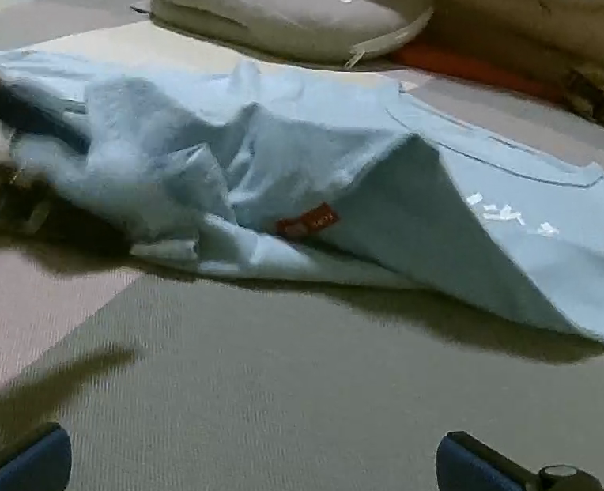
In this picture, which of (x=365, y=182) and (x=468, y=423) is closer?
(x=468, y=423)

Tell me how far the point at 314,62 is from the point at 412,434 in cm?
48.4

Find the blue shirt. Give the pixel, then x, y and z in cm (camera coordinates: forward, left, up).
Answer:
(432, 197), at (22.8, -5.1, 1.9)

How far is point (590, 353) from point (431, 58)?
20.02 inches

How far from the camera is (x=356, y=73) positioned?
1.932ft

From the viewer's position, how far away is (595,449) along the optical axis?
196 mm

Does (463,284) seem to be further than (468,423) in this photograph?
Yes

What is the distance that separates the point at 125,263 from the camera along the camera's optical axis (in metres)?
0.25

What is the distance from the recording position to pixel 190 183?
23.8 cm

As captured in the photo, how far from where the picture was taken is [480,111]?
1.800ft

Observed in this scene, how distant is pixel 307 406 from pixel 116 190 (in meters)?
0.12

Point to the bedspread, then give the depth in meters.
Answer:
[275,387], 0.201 meters

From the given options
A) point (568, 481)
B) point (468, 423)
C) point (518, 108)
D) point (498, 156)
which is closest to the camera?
point (568, 481)

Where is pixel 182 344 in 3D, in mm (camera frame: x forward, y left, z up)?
(211, 44, -36)

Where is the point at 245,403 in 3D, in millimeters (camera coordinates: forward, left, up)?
(192, 19, -53)

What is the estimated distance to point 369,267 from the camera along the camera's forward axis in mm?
256

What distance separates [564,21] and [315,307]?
640mm

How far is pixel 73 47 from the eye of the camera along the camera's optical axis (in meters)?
0.55

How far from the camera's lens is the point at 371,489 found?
0.556ft
